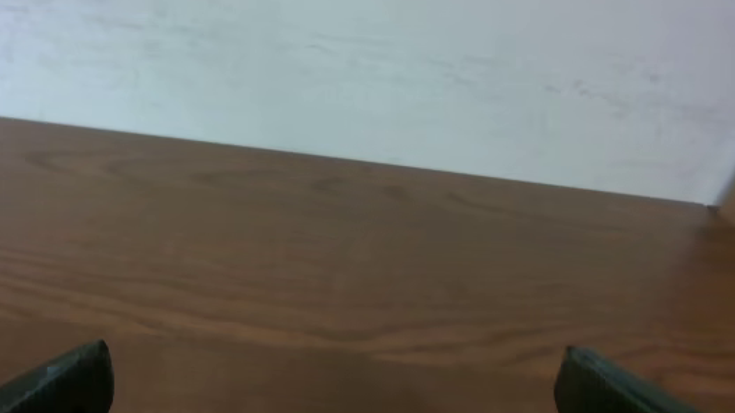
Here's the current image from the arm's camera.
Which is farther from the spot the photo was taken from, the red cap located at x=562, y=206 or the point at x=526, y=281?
I don't see the red cap anywhere in the frame.
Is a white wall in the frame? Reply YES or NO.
YES.
